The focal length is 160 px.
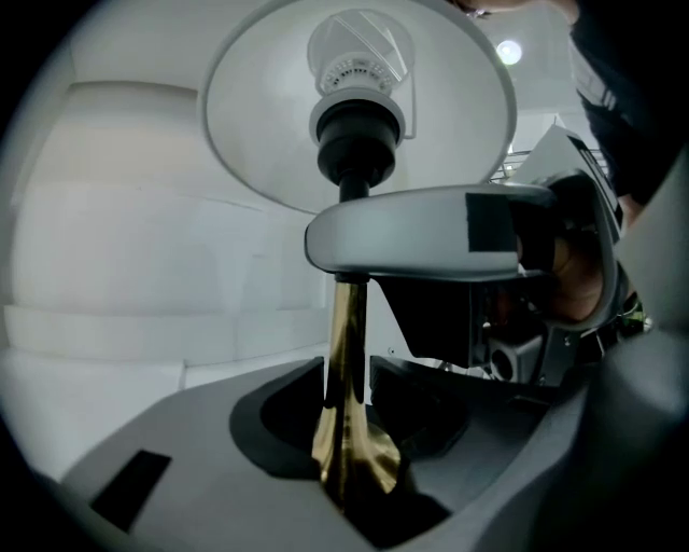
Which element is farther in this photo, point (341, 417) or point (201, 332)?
point (201, 332)

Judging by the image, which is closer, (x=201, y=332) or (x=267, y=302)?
(x=201, y=332)

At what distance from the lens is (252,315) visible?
0.274 metres

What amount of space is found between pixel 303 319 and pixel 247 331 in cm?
11.8

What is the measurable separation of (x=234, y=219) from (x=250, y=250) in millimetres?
64

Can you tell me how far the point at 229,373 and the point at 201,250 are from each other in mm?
221

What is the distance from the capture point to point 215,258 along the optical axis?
0.232m

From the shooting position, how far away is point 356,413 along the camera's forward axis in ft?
0.266

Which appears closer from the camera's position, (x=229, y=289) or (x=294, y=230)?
(x=229, y=289)

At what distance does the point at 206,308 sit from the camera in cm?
21.8

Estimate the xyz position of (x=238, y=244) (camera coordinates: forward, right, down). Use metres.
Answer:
(0.258, -0.192, -0.055)

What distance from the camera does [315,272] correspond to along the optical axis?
14.39 inches

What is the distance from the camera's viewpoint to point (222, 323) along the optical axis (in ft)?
0.775

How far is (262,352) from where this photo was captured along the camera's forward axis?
0.281 m

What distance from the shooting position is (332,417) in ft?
0.268

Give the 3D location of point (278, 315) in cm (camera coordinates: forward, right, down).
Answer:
(30.8, -13.6, 8.2)

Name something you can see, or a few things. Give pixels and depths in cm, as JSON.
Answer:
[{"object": "brass stem", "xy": [347, 346], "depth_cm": 8.3}]
